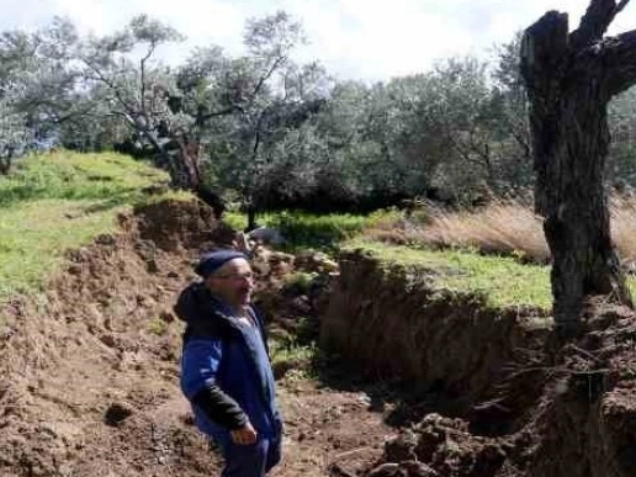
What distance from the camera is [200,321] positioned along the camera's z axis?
440 cm

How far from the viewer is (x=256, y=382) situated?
14.6 ft

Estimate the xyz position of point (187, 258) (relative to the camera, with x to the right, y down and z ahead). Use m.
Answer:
(-2.36, 0.36, 14.88)

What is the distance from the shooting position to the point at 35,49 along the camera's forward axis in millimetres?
22875

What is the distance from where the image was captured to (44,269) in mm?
9816

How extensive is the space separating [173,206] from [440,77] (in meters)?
6.88

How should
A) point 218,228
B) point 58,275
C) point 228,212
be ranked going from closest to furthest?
point 58,275 < point 218,228 < point 228,212

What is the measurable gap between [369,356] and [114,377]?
2824 millimetres

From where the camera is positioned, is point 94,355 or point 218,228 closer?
point 94,355

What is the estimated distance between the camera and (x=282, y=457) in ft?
23.1

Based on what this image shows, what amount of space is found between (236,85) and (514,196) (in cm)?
786

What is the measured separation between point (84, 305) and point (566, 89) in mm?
6873

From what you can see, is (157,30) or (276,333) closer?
(276,333)

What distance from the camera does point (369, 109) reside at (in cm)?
2227

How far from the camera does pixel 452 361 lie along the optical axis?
7.77 meters

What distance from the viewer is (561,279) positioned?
573 cm

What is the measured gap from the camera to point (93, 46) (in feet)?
63.0

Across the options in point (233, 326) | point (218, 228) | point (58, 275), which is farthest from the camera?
point (218, 228)

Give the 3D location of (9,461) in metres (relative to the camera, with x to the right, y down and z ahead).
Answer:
(-2.32, 1.68, 6.17)

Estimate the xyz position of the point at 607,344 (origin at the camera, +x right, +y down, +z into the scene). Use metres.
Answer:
(1.62, 0.59, 4.61)

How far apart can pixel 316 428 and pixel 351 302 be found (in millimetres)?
2604

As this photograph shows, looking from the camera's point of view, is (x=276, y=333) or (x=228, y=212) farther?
(x=228, y=212)

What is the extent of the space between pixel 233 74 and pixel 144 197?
15.0 ft
